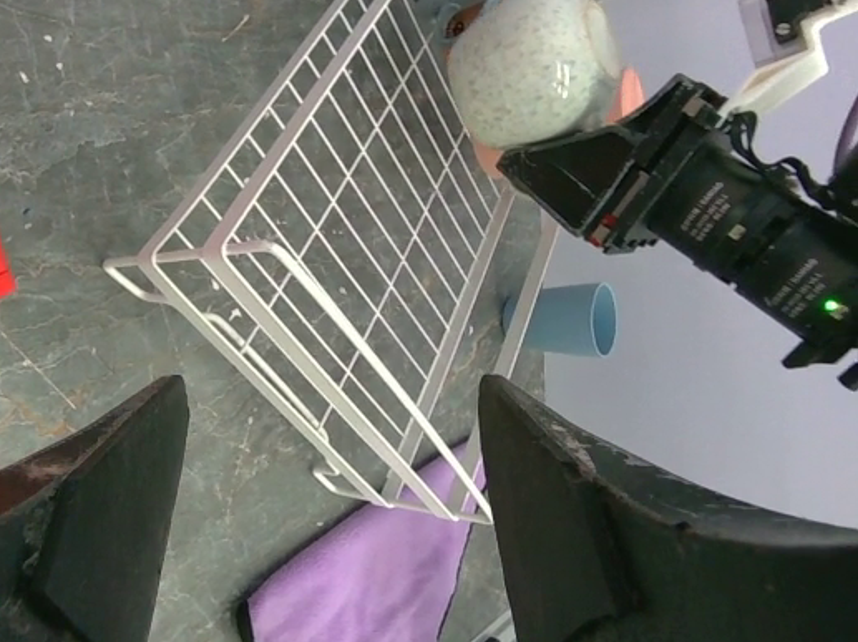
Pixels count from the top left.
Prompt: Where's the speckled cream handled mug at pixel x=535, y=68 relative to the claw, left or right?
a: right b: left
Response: a

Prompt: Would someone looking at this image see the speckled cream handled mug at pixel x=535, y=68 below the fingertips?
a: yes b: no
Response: b

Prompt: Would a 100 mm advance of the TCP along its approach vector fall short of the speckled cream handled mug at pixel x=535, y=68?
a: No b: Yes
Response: b

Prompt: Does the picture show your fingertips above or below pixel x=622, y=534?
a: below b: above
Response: b

